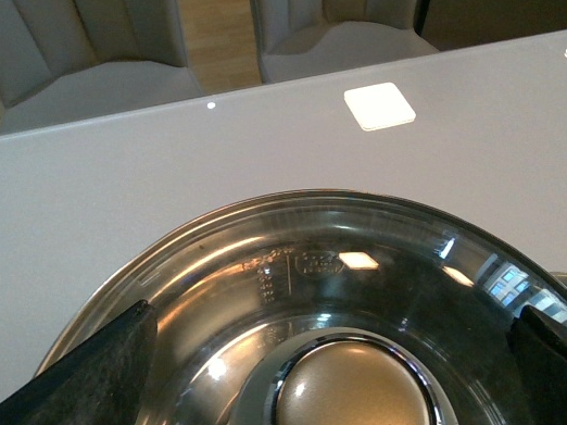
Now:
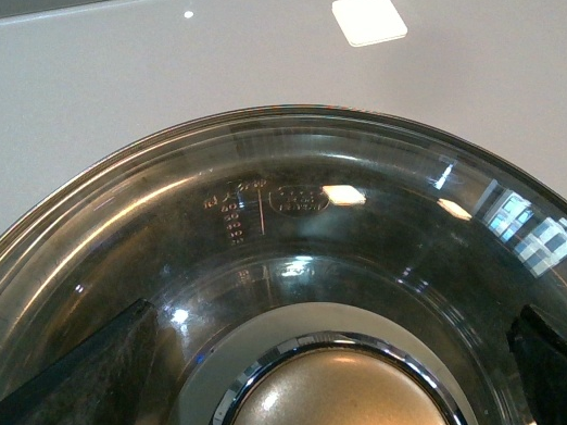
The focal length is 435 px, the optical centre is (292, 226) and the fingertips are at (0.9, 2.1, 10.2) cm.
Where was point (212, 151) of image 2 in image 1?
[252, 225]
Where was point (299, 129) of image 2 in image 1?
[321, 207]
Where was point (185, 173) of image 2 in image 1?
[232, 241]
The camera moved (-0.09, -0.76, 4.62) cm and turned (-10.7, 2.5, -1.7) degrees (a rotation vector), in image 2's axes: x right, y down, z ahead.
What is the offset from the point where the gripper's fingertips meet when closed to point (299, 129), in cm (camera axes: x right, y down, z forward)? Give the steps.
Same point in image 1: (321, 207)
Lens distortion: small
Corrected for the turn = (321, 207) rotated by (10.7, -2.5, 1.7) degrees = (304, 125)
Parallax in x = 304 - 299 = 5 px, too small to triangulate
Estimated depth ~ 18.0 cm
Right of the camera = (x - centre x) * depth / focal length = (299 - 292) * 18.0 / 435 = 0.3 cm
Down from the camera = (y - centre y) * depth / focal length = (129 - 226) * 18.0 / 435 = -4.0 cm
Offset = (right, down, depth) - fingertips = (0.3, -4.0, 18.0) - (0.9, 2.1, 10.2) = (-0.6, -6.1, 7.8) cm
Between the fingers? no
